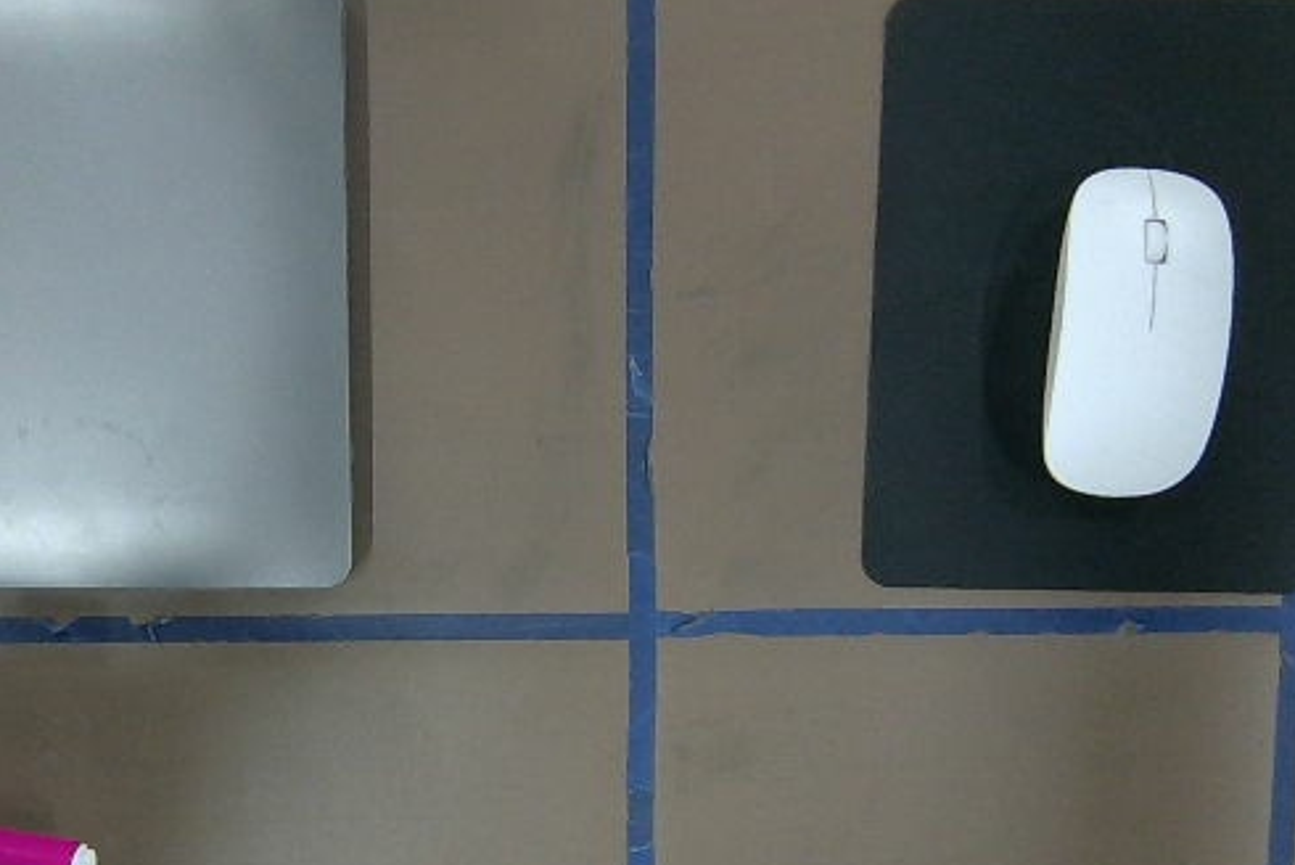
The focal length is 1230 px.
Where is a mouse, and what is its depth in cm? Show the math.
Position in the image: (1143, 326)
Opposite edges: (1122, 497), (1160, 171)
Span in pixels = sqrt((1160 - 1122)^2 + (497 - 171)^2) = 328 px
Real span ≈ 11.0 cm
Distance = focal length * real span / span in pixels = 1230 * 11.0 / 328 = 41.2 cm
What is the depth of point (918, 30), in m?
0.425
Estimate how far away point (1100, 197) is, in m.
0.411
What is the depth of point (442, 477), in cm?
44.6
